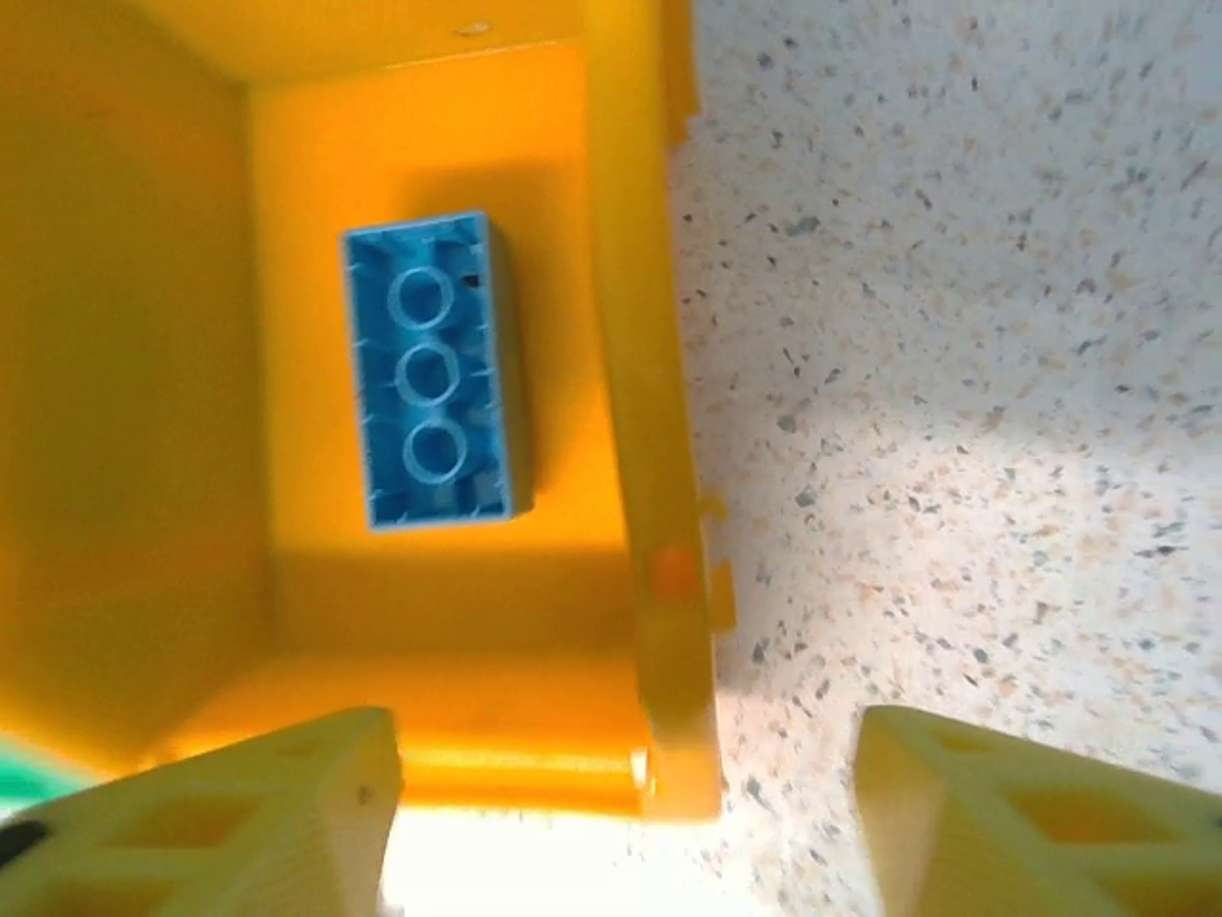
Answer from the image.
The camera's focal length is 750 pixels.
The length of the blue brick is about 6.3 cm.
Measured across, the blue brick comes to 3.5 cm.
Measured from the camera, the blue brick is 15.8 cm away.
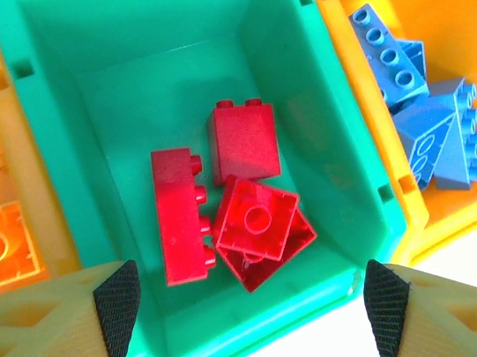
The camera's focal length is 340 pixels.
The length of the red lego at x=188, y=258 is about 6.3 cm.
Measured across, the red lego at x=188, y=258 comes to 1.9 cm.
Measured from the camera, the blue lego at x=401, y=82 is 18.6 cm away.
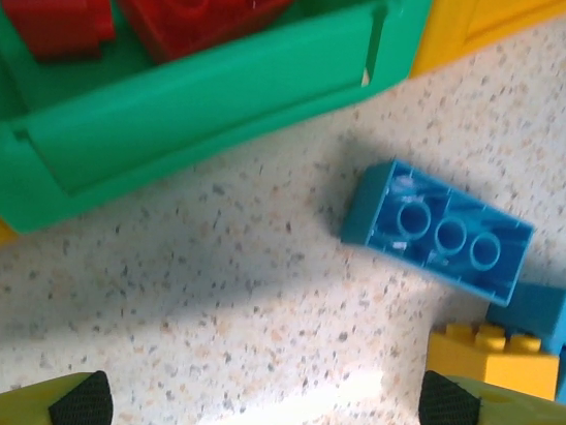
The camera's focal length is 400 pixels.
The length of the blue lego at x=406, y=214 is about 6.6 cm.
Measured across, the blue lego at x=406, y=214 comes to 3.0 cm.
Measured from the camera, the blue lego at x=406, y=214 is 14.2 cm away.
